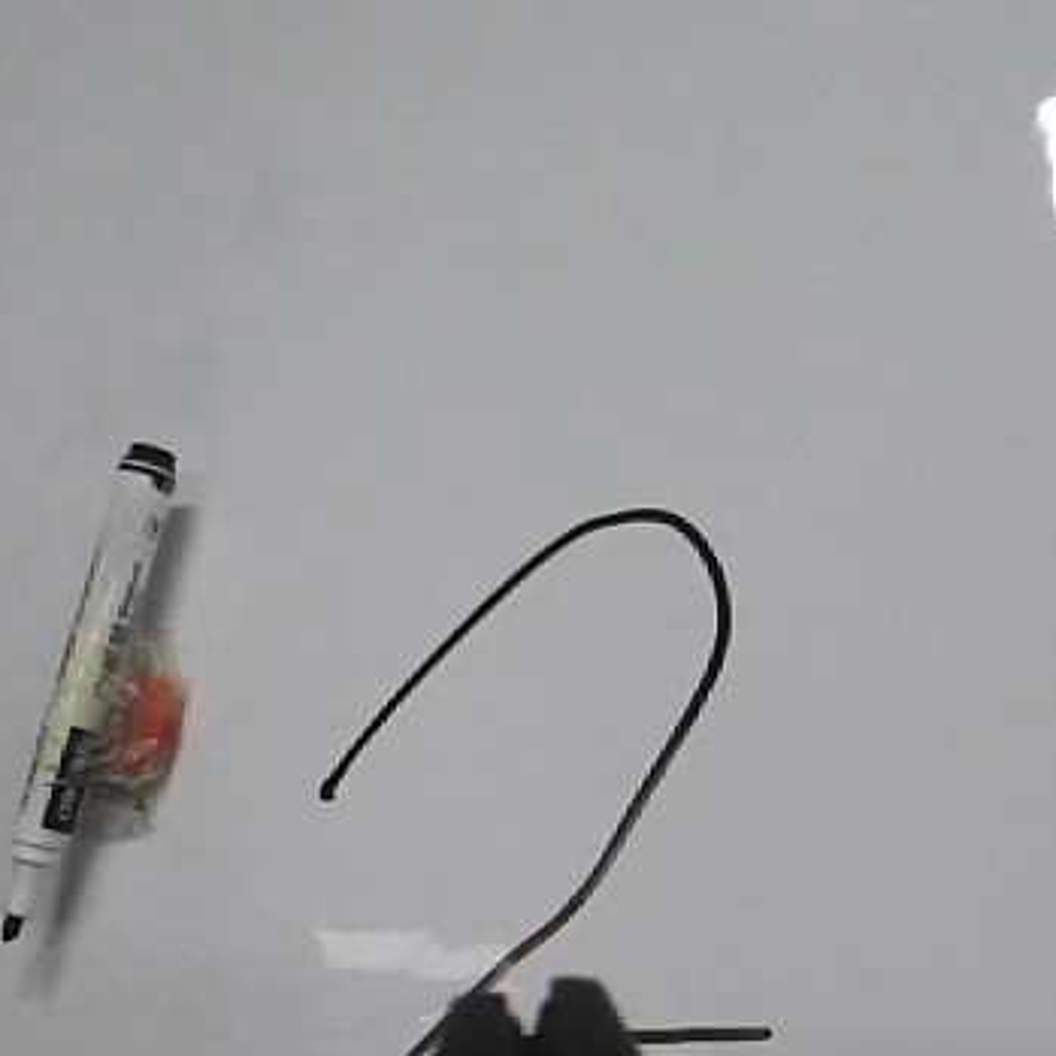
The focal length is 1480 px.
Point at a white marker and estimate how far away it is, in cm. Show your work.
Location: (146, 476)
Endpoints: (13, 935), (155, 447)
Size in pixels = sqrt((155 - 13)**2 + (935 - 447)**2) = 508 px
Real size ~ 13.5 cm
Distance from the camera = focal length * real size / size in pixels = 1480 * 13.5 / 508 = 39.3 cm
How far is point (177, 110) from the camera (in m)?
0.461
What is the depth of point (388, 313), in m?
0.405
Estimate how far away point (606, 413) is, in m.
0.366
